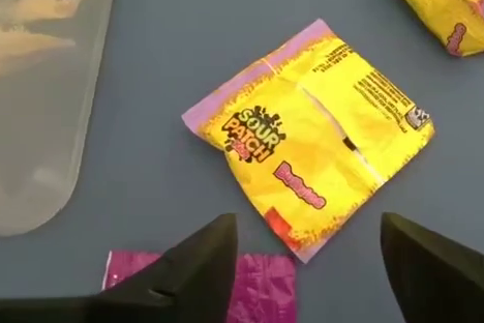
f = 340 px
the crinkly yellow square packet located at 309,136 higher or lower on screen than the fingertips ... higher
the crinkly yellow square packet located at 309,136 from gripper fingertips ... 42 mm
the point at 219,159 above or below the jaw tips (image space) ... above
